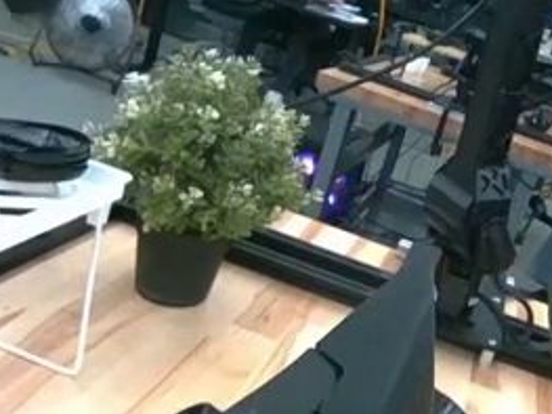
Of point (458, 219) and point (156, 385), the one with the larger depth is point (458, 219).
Looking through the camera, point (3, 337) is about 0.544 meters away.
The direct distance between point (219, 167) and point (53, 198) works out to 0.144 meters.
Comparing how far point (53, 198) and point (47, 59) are from the camera, the farther is point (47, 59).
The distance from the camera to point (219, 167) is 0.543 meters.
Measured in 3D, the distance from point (3, 337) to point (156, 385) is 0.114 meters.
The estimated depth of point (175, 185) from the camera is 0.531 meters.
